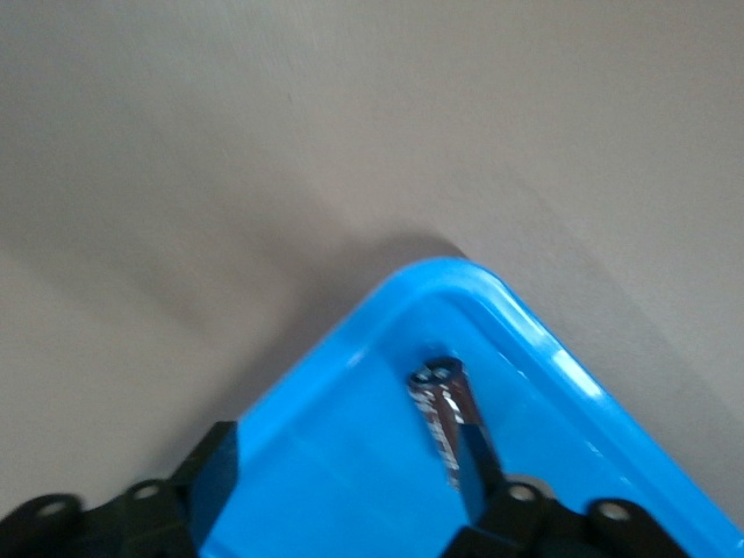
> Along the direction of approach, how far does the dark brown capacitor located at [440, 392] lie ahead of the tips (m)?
Close to 0.045 m.
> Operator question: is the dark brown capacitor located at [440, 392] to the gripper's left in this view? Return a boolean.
False
